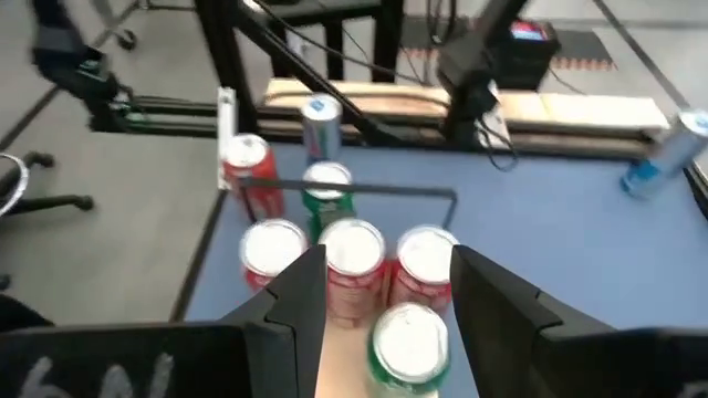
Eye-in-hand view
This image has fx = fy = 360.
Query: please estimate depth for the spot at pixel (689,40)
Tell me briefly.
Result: The spot at pixel (689,40) is at a depth of 8.3 feet.
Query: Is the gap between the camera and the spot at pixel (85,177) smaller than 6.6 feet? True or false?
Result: true
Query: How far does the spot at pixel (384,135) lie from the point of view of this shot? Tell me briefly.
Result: The z-distance from the camera to the spot at pixel (384,135) is 1.9 feet.
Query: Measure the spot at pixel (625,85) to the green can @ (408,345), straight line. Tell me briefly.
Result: The 3D distance between the spot at pixel (625,85) and the green can @ (408,345) comes to 8.7 feet.
